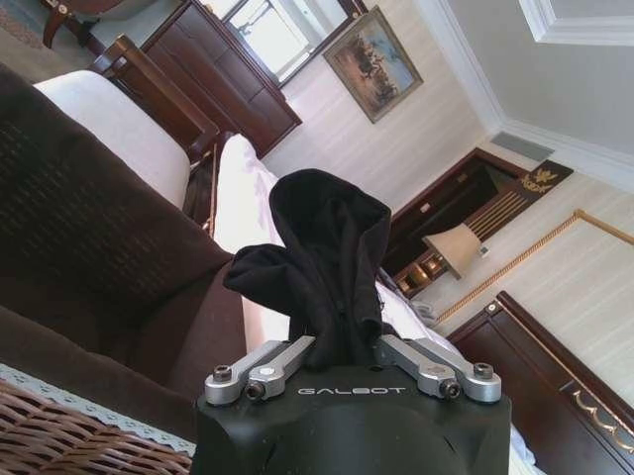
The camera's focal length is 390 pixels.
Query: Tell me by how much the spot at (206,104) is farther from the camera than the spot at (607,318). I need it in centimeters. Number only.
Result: 65
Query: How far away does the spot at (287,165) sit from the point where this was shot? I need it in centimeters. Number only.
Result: 376
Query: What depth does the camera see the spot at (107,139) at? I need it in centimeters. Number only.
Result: 106
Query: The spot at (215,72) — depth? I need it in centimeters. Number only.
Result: 283
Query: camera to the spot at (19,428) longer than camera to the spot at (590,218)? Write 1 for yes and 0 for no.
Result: 0
